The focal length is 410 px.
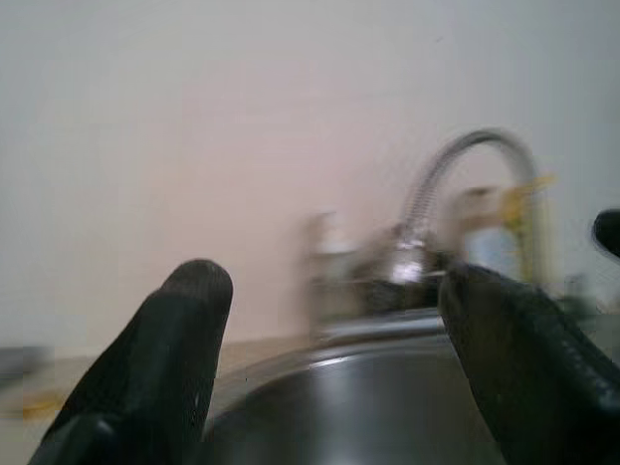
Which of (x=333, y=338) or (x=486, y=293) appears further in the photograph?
(x=333, y=338)

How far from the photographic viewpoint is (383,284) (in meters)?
0.536

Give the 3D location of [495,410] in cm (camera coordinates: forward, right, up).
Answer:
(7.6, 3.5, -3.4)

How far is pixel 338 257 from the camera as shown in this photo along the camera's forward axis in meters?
0.598

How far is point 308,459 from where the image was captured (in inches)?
17.71

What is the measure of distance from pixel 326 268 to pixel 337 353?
12.9 centimetres

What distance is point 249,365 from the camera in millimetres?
531

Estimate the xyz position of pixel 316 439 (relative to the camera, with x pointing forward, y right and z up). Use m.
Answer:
(0.464, 0.008, -0.238)

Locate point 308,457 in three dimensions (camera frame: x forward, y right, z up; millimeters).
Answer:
(452, -2, -252)

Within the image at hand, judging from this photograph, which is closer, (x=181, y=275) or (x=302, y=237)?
(x=181, y=275)

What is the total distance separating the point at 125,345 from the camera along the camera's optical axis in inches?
2.57

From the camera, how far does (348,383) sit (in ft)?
1.615

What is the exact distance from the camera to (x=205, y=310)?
0.080m

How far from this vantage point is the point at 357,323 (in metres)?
0.549

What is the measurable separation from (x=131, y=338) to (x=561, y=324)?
71 mm

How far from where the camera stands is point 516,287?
78mm

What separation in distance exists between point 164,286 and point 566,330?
74mm

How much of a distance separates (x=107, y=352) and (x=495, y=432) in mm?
71

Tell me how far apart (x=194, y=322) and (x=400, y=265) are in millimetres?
481

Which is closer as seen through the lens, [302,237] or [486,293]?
[486,293]
